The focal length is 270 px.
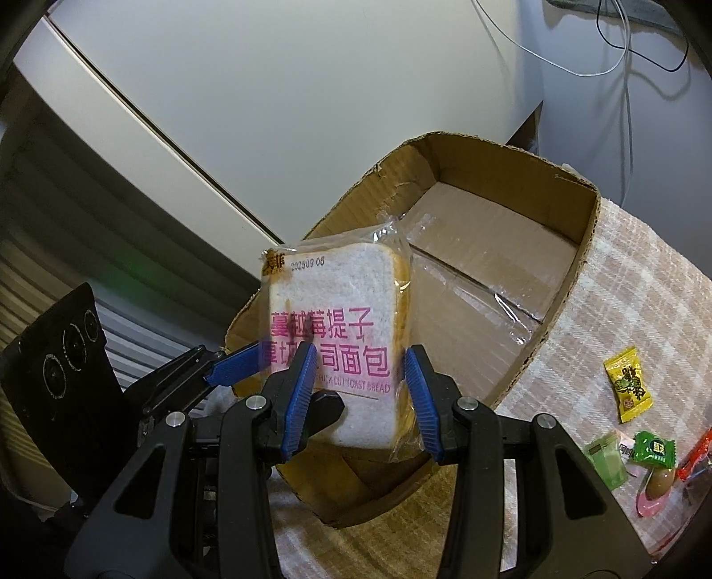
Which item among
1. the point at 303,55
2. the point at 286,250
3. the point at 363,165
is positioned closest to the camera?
the point at 286,250

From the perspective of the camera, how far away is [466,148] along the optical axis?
0.193 meters

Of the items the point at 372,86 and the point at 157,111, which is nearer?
the point at 157,111

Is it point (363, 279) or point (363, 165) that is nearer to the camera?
point (363, 279)

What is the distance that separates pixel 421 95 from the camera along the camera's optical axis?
0.255 meters

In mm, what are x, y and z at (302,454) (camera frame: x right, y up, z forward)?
(-36, -113, 150)

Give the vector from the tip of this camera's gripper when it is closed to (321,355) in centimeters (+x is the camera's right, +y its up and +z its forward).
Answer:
(-1.7, 0.3, -1.0)

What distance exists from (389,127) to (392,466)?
0.308m

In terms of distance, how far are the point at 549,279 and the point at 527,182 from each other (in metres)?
0.074

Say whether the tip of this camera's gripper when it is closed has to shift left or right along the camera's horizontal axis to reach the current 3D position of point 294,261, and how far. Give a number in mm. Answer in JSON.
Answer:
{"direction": "left", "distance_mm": 34}

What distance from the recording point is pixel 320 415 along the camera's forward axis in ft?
0.345

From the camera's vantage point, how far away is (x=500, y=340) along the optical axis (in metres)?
0.164

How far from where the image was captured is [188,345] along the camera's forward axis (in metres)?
0.391

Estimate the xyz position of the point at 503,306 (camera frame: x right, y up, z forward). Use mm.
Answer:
(101, -18, 172)

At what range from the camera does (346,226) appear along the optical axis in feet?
0.729

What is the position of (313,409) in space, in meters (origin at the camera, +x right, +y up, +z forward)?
(-0.018, -0.052, 0.103)

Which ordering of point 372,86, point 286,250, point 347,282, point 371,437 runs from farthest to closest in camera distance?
point 372,86 → point 286,250 → point 347,282 → point 371,437

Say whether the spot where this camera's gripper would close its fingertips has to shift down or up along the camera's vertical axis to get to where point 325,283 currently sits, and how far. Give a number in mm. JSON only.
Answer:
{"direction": "up", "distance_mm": 36}

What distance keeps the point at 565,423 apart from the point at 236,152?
30.6 centimetres

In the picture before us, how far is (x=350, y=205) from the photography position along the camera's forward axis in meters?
0.217

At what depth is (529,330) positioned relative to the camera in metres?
0.156

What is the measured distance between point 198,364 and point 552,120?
2.506ft

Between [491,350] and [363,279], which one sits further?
[491,350]

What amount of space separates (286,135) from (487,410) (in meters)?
0.232

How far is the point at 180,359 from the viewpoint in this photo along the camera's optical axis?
15.2cm

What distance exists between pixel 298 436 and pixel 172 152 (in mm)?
197

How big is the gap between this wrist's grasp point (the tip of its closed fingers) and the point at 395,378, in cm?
2.9
